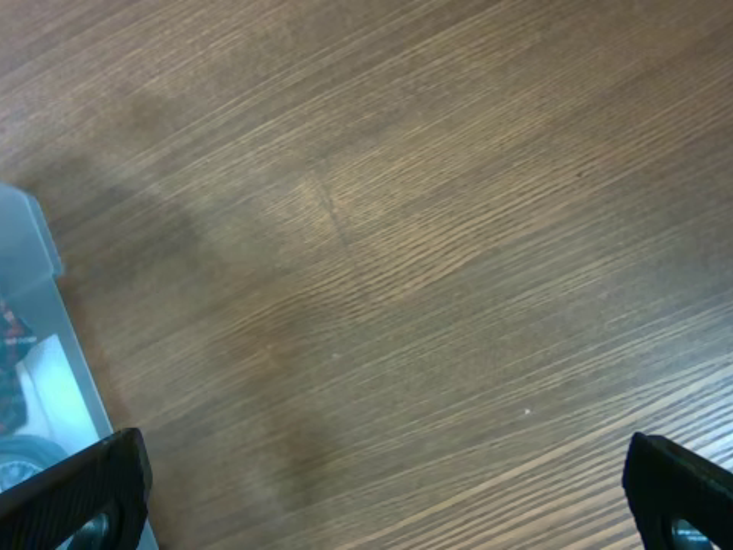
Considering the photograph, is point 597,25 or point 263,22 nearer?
point 597,25

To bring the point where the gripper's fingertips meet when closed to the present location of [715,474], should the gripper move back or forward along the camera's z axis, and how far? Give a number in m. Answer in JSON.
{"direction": "back", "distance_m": 0.024}

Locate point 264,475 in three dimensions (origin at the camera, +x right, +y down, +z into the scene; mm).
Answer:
(-63, 127, 317)

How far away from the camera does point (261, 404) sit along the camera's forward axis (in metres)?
0.320

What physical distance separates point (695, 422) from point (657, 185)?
5.40 inches

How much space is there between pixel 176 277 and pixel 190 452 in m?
0.115

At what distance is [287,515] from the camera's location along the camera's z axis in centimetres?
31.2

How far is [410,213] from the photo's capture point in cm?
30.8

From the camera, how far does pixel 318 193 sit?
32.2 centimetres

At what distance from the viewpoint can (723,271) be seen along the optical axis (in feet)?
0.880

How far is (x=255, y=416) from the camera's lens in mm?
321

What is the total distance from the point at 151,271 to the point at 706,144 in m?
0.357

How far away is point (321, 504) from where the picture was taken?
308mm

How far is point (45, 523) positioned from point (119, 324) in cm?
30.2

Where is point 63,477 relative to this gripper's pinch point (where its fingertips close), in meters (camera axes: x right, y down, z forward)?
(-0.050, -0.005, -0.021)

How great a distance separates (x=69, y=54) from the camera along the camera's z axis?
0.368 m

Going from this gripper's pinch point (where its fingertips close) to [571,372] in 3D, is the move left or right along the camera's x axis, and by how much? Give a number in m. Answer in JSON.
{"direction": "right", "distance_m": 0.114}

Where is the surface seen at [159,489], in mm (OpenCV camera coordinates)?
(-134, 140, 331)

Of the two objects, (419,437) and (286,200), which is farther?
(286,200)

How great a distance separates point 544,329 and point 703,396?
0.095 metres

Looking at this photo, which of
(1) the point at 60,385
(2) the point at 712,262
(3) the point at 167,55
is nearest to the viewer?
(2) the point at 712,262

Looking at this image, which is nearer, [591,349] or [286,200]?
[591,349]

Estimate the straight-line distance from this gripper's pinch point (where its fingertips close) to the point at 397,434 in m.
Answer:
0.216

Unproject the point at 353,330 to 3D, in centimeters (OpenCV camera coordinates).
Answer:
(-0.7, 3.5, 31.1)

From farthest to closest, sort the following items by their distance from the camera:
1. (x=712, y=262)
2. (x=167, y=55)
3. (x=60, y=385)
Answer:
(x=167, y=55) → (x=60, y=385) → (x=712, y=262)

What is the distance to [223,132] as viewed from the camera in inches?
13.34

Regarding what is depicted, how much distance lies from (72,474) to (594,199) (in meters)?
0.286
